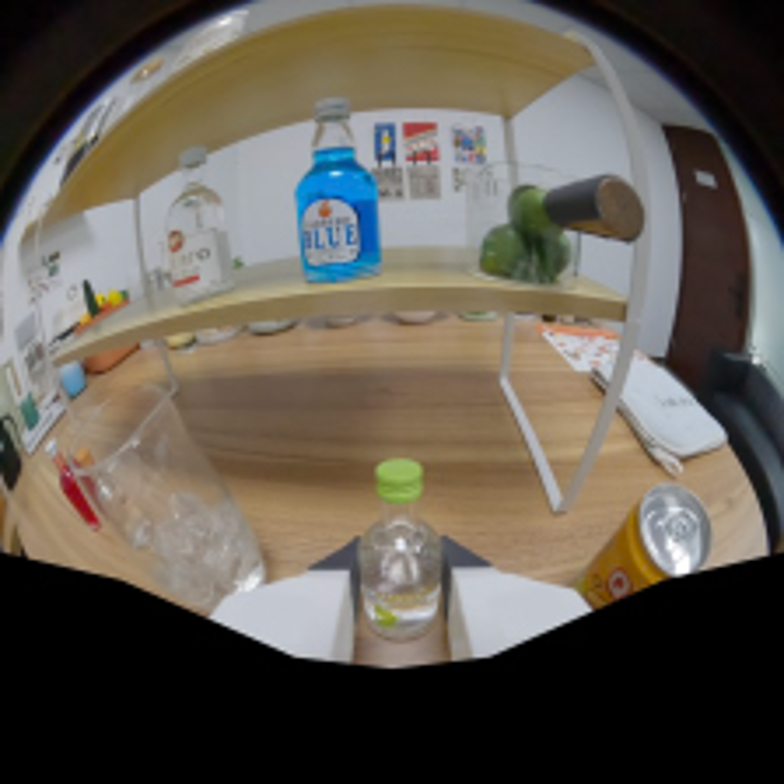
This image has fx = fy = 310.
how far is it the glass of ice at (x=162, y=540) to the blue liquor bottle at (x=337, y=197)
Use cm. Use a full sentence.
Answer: In the real scene, the glass of ice at (x=162, y=540) and the blue liquor bottle at (x=337, y=197) are separated by 15.9 cm, point to point.
